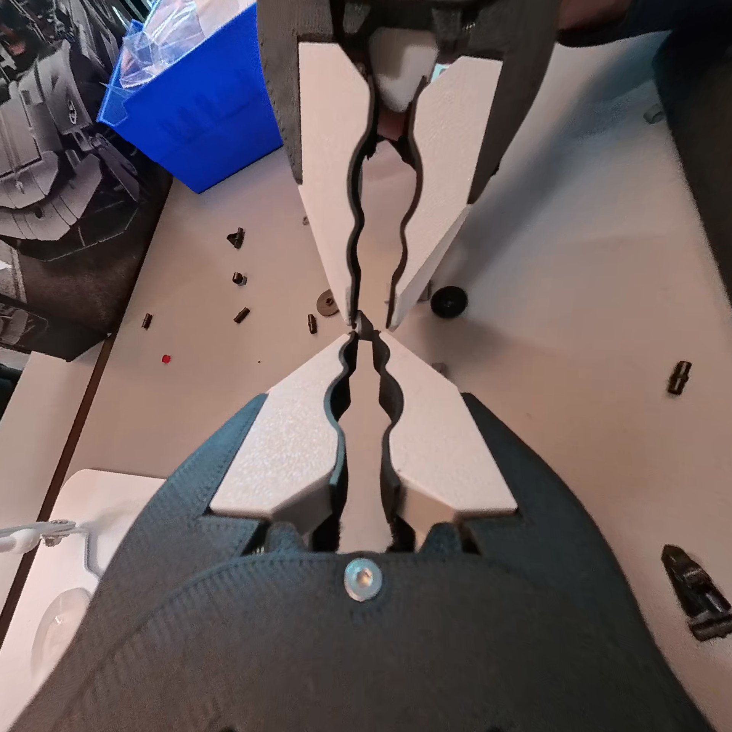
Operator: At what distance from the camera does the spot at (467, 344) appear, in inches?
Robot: About 7.6 in.
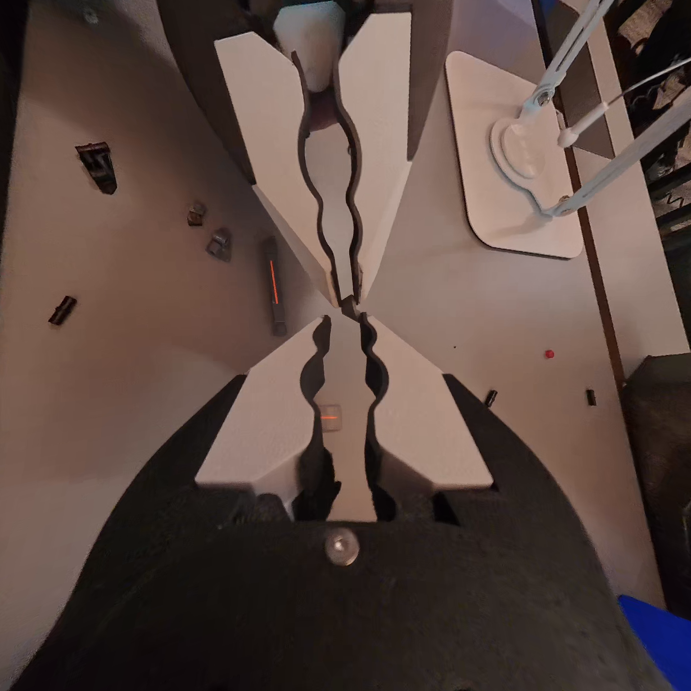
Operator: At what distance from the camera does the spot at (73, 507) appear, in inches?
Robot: About 5.7 in.
